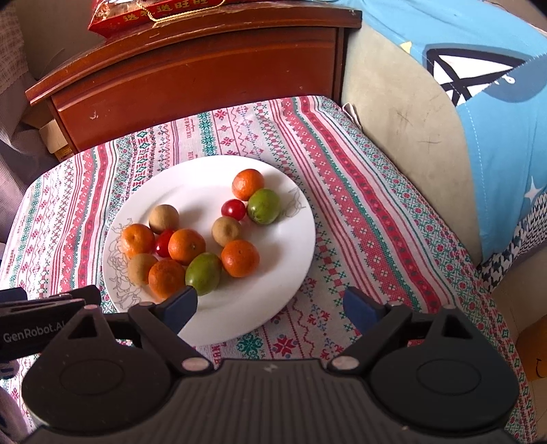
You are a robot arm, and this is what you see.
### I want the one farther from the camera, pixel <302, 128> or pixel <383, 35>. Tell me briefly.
Measured from the camera, the farther of pixel <302, 128> and pixel <383, 35> is pixel <302, 128>.

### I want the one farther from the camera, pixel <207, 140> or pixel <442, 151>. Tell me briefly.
Measured from the camera, the farther of pixel <207, 140> and pixel <442, 151> is pixel <207, 140>.

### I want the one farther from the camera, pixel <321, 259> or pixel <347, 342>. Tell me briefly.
Measured from the camera, the farther of pixel <321, 259> and pixel <347, 342> is pixel <321, 259>.

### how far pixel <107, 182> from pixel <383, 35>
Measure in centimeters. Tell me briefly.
Straight-line distance, pixel <107, 182> to pixel <383, 35>: 40.3 cm.

